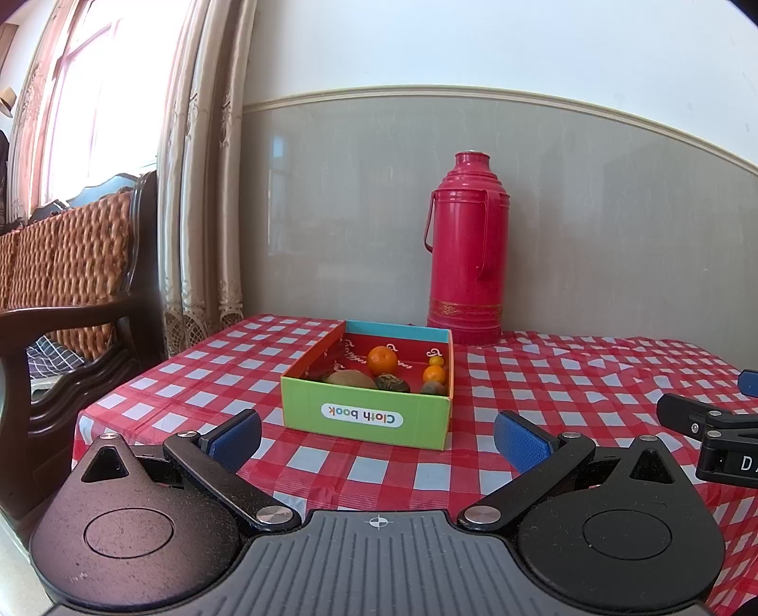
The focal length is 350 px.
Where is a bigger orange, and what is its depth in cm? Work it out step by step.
Position in the image: (380, 360)
Endpoints: (366, 362), (397, 358)
Span in the image = sqrt((397 - 366)**2 + (362 - 358)**2) = 31 px
Real span ~ 4.1 cm
Distance from the camera = focal length * real span / span in the image = 350 * 4.1 / 31 = 46.3 cm
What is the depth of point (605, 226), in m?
0.662
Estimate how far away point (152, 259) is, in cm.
76.7
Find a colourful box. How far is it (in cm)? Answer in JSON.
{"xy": [411, 420], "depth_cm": 31.4}
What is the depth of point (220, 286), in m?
0.784
